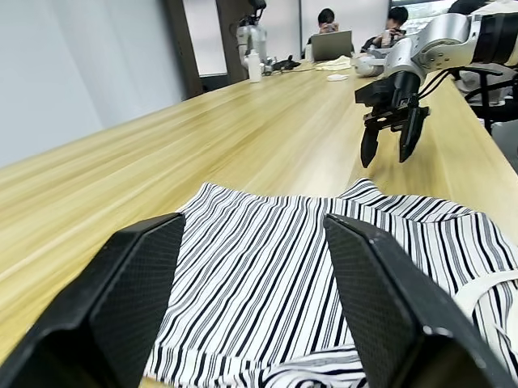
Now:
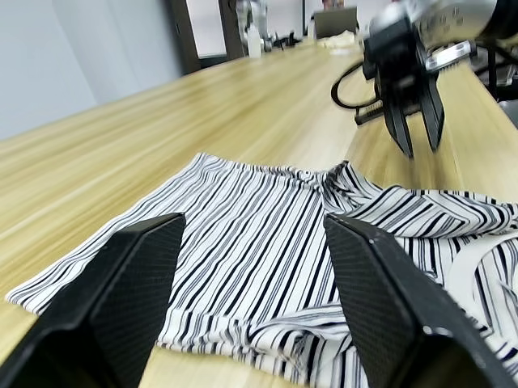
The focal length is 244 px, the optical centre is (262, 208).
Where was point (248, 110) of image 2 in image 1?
[251, 137]
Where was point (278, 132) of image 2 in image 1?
[280, 162]
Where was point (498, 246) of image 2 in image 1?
[494, 287]
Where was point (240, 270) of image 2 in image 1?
[250, 308]
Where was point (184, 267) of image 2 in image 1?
[196, 304]
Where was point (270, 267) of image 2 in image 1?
[279, 306]
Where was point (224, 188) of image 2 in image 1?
[232, 221]
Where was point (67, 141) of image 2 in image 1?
[76, 166]
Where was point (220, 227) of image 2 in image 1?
[229, 262]
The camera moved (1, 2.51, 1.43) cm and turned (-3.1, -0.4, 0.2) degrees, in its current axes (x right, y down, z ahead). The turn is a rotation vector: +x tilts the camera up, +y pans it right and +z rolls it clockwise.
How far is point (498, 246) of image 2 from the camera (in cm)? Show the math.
Match in image 1: (494, 287)
Lens distortion: small
With the camera's turn undone = (494, 287) rotated by (3.1, 0.4, -0.2) degrees = (494, 272)
Parallax in y = 272 - 246 = 26 px
Pixels from centre = 272 - 208 = 64 px
Depth = (focal length * move down - pixels from centre * move ahead) / parallax = (244 * 2.51 - 64 * 1.43) / 26 = (612.44 - 91.52) / 26 = 520.92 / 26 = 20.0 cm
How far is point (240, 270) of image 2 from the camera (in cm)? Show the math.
Match in image 1: (250, 308)
Lens distortion: small
With the camera's turn undone = (250, 308) rotated by (3.1, 0.4, -0.2) degrees = (252, 293)
Parallax in y = 293 - 270 = 23 px
Pixels from centre = 293 - 208 = 85 px
Depth = (focal length * move down - pixels from centre * move ahead) / parallax = (244 * 2.51 - 85 * 1.43) / 23 = (612.44 - 121.55) / 23 = 490.89 / 23 = 21.3 cm
